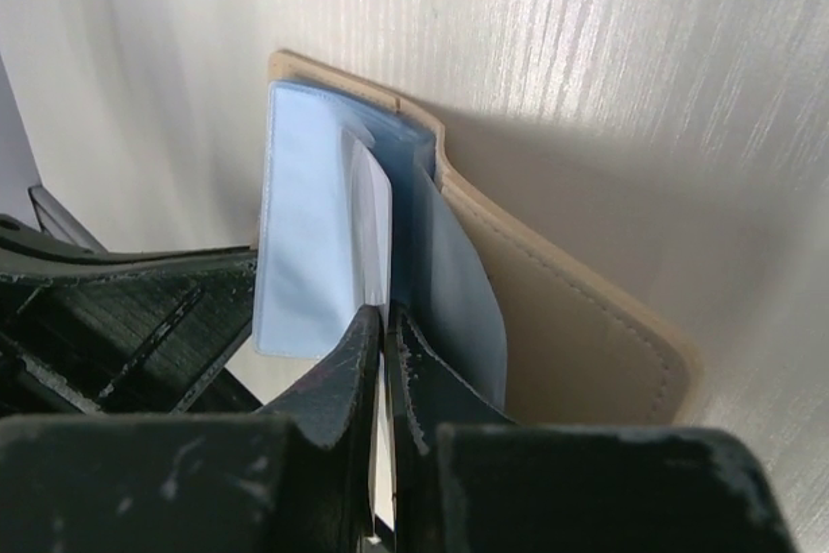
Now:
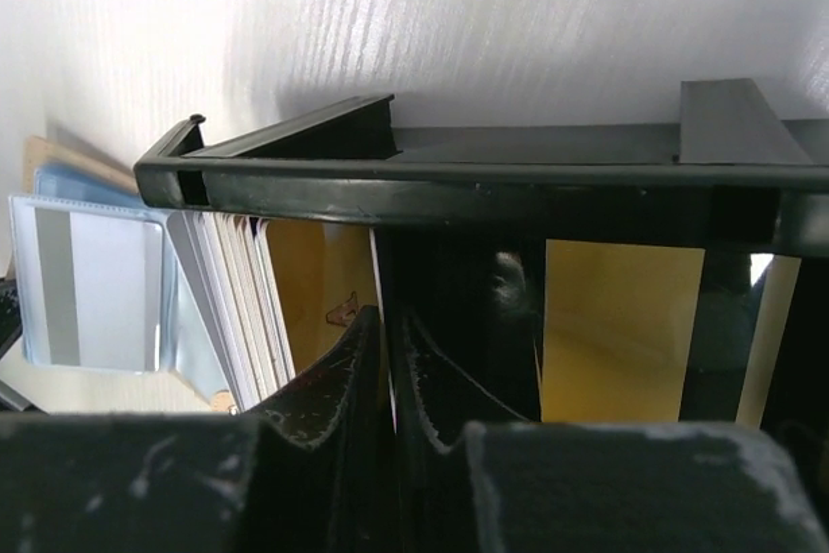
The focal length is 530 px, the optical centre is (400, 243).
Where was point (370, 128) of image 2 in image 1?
out of view
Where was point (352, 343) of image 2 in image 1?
on the gripper
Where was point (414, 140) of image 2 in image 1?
out of view
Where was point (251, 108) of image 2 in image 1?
out of view
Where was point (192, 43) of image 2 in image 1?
out of view
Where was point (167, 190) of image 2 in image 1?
moved
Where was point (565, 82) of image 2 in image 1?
out of view
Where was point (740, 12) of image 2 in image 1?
out of view
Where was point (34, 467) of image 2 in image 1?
on the gripper
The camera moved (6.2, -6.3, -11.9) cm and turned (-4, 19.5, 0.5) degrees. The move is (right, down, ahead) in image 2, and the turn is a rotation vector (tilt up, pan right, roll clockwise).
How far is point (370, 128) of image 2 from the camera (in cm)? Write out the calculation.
Match in image 1: out of view, so can't triangulate
Depth by eye: about 14.3 cm
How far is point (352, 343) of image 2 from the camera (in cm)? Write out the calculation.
Match in image 1: it moves with the camera, so can't triangulate
Depth by eye: about 11.0 cm
